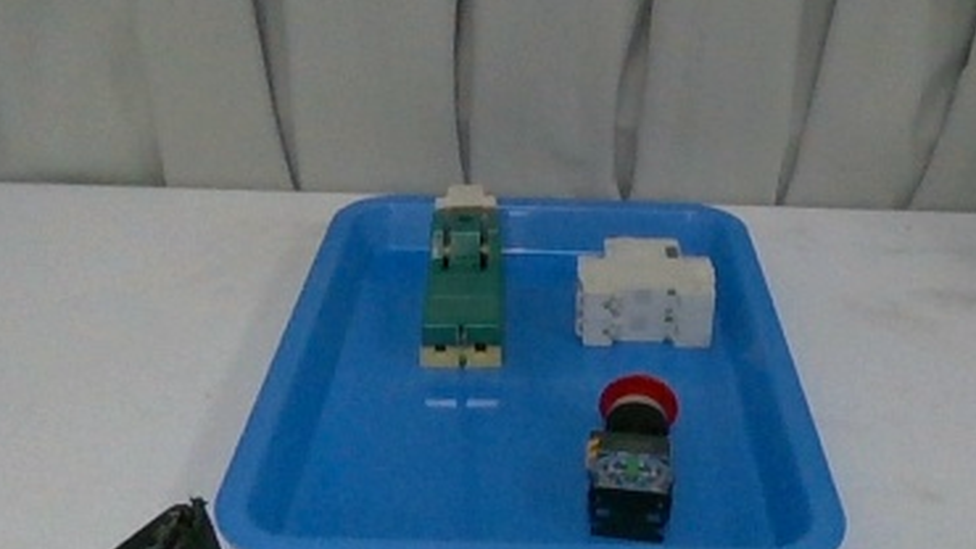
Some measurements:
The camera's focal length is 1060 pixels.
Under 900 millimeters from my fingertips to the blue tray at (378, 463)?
Yes

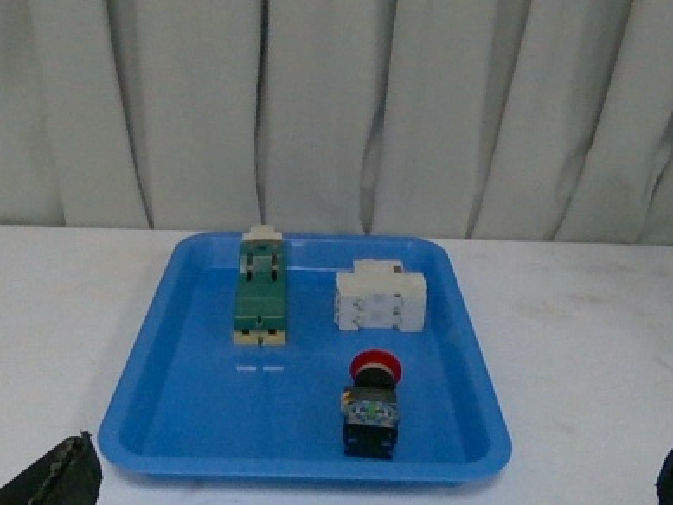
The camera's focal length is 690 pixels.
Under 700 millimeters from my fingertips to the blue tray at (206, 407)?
Yes

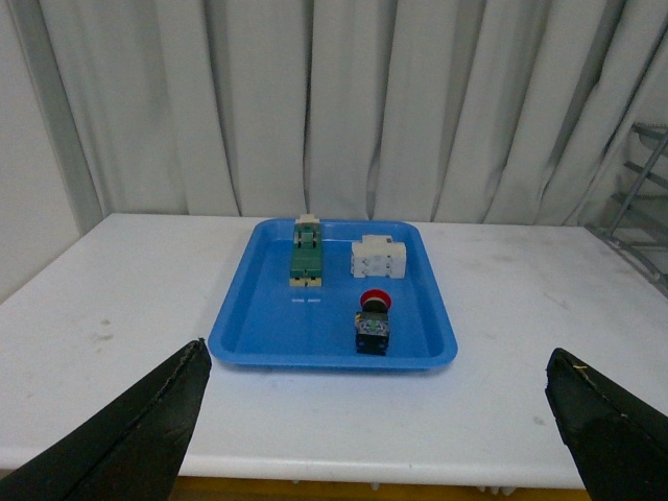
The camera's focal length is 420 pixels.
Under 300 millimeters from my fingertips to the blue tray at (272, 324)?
No

